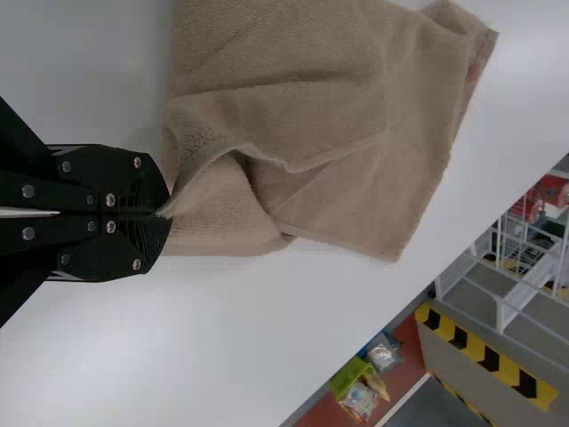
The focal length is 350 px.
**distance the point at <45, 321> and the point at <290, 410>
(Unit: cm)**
34.9

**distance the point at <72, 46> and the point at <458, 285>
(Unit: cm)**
248.9

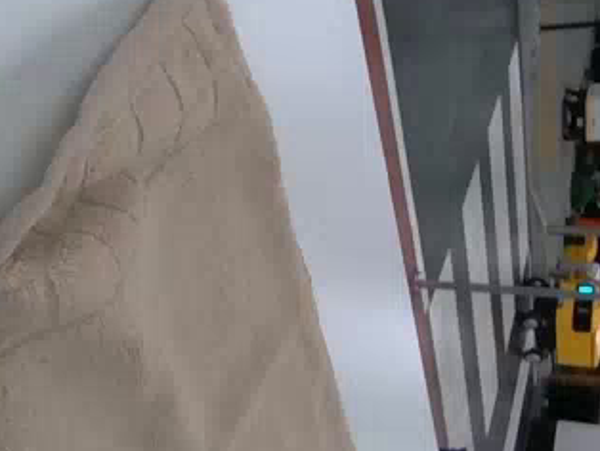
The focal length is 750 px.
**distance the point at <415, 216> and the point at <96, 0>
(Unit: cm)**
364.4

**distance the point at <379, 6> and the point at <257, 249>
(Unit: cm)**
297.0

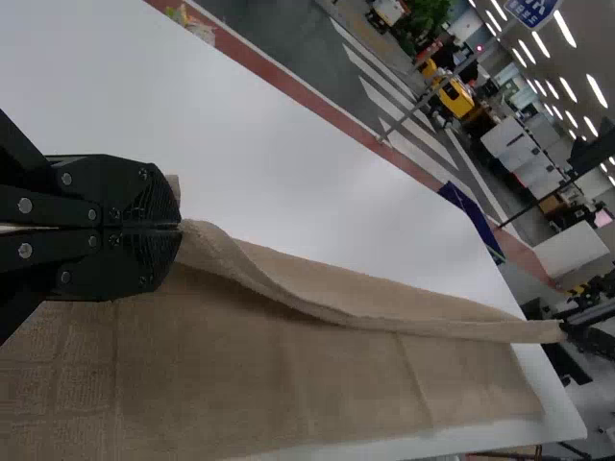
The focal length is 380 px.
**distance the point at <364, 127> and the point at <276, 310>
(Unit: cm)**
376.6

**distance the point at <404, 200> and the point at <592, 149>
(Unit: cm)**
524.0

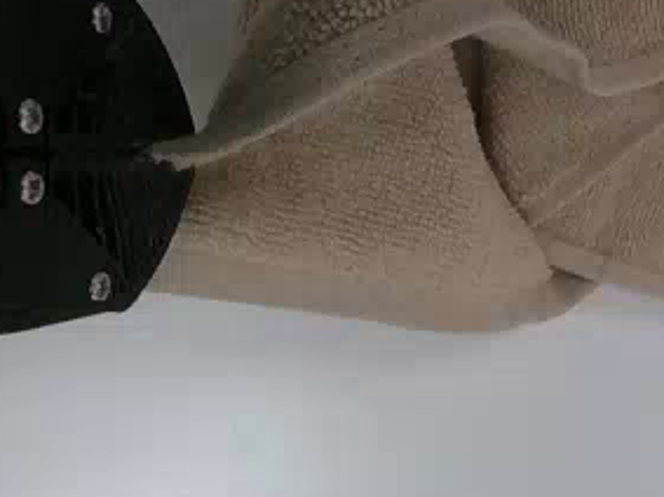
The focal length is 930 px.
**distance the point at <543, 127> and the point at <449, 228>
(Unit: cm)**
5.2

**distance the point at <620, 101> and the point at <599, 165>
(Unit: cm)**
2.3

